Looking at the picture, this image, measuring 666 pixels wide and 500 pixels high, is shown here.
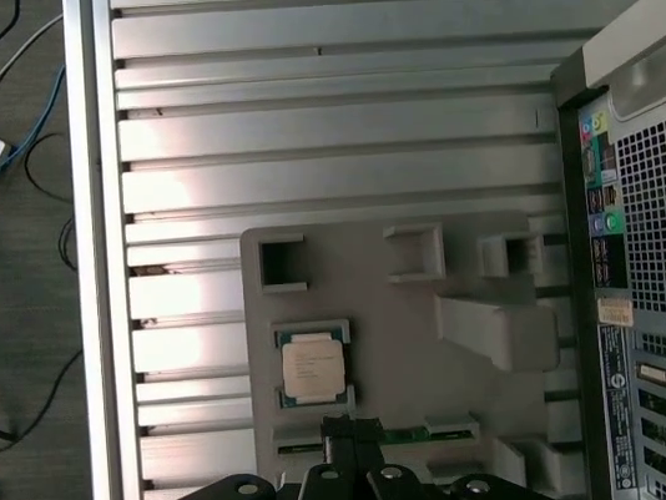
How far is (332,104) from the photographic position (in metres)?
0.377

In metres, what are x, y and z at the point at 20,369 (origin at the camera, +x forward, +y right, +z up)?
(1.144, -0.742, -0.284)

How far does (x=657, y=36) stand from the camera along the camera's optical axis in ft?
0.853

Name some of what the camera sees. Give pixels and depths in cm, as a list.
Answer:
- green memory stick (424, 432): 35.1 cm
- cpu (311, 363): 34.7 cm
- tray (398, 319): 36.6 cm

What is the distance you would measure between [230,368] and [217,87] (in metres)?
0.212

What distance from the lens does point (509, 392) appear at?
36.9cm

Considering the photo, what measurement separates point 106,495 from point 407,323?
0.255m

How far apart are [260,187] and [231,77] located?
3.44 inches

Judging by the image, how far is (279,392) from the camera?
1.145 feet

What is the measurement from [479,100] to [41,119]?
1.150 m

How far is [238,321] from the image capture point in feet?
1.204

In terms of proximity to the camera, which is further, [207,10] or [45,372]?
[45,372]

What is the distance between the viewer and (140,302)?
0.364 metres

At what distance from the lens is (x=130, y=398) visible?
36.0cm

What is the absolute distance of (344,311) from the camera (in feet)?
1.194

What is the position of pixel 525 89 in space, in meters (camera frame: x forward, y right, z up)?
(0.384, 0.150, 0.125)

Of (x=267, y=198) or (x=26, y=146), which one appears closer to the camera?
(x=267, y=198)

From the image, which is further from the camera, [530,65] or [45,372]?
[45,372]
